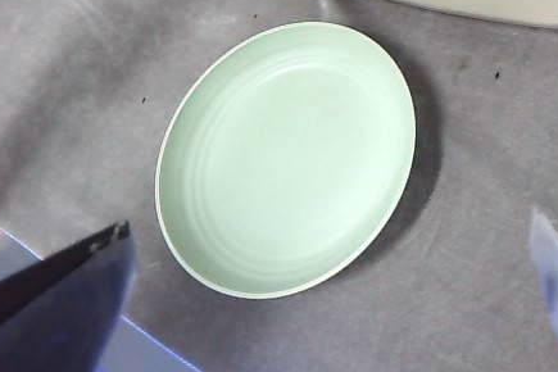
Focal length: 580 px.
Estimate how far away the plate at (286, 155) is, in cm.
38.7
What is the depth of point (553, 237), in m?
0.125
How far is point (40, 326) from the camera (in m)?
0.093
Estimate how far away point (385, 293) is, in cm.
35.2
